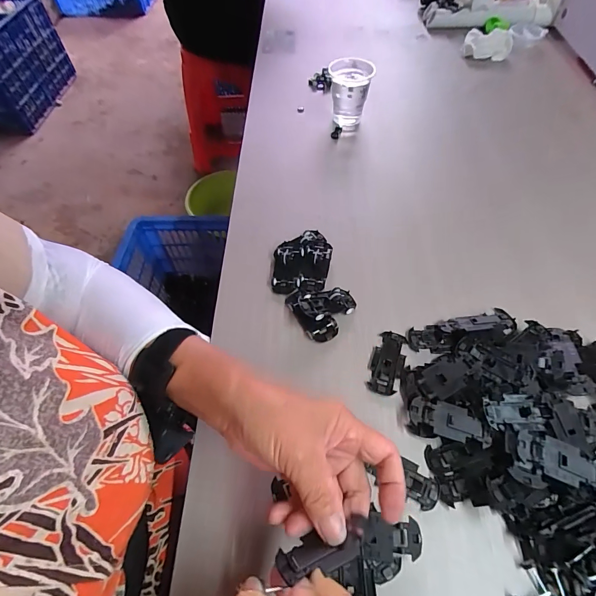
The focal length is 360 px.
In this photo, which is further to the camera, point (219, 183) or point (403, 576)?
point (219, 183)

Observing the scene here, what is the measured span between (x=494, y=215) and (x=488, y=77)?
0.814ft

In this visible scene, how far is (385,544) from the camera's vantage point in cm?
25.8

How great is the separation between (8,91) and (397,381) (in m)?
2.26

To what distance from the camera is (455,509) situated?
0.28m

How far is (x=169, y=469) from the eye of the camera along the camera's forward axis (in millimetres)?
324

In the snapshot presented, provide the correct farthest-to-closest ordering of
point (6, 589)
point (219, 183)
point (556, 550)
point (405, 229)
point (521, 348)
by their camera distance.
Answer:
point (219, 183)
point (405, 229)
point (521, 348)
point (556, 550)
point (6, 589)

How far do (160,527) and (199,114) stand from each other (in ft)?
5.12

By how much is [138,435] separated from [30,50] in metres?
2.32

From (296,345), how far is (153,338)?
0.14m

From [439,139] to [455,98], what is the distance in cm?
6.8

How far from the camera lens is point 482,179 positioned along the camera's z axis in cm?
68.9

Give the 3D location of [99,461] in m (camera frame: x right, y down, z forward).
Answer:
(-0.122, 0.101, 0.220)

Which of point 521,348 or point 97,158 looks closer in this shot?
point 521,348

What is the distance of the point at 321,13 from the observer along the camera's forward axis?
0.89 metres

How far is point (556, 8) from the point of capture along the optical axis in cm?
69.7

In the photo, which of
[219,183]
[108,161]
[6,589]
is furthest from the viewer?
[108,161]

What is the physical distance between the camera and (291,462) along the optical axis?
218 mm

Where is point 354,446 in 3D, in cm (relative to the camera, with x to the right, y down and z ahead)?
(3.8, 10.1, 24.4)

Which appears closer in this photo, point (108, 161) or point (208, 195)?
point (208, 195)

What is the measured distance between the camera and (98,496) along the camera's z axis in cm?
21.2

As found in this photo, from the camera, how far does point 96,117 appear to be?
6.289 feet

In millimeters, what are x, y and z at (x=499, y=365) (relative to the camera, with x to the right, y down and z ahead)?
(184, 62, 328)
